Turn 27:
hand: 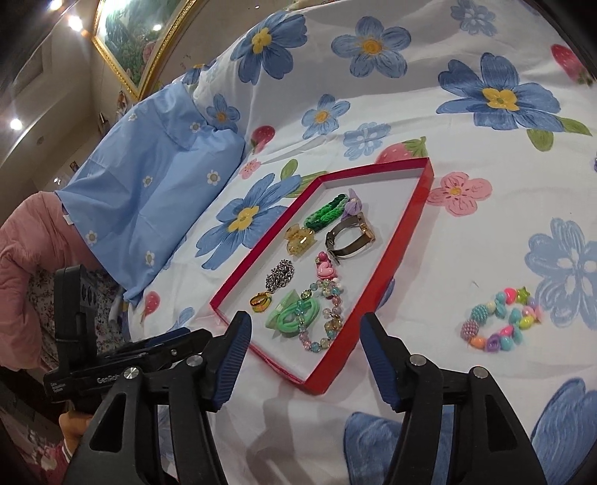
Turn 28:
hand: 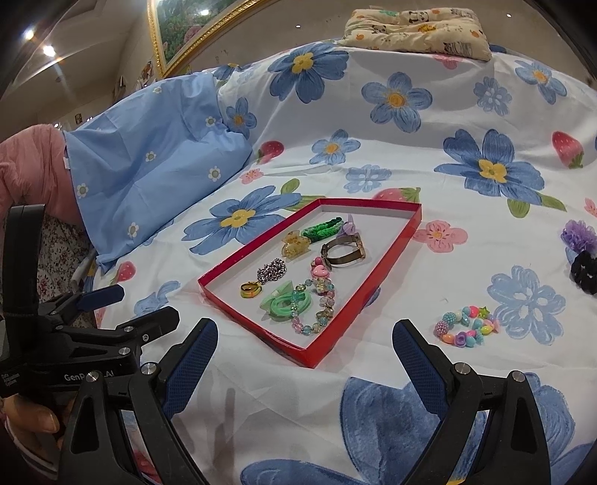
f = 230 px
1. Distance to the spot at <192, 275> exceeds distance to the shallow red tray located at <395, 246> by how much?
About 3.6 inches further away.
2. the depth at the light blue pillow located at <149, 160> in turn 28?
I'd estimate 25.8 inches.
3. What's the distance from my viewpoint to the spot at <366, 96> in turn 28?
The camera is 18.7 inches from the spot at <366, 96> in turn 28.
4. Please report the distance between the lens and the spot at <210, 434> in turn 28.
Roughly 4.7 inches.
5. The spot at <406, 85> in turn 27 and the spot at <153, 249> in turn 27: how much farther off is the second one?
Around 8.0 inches, I think.
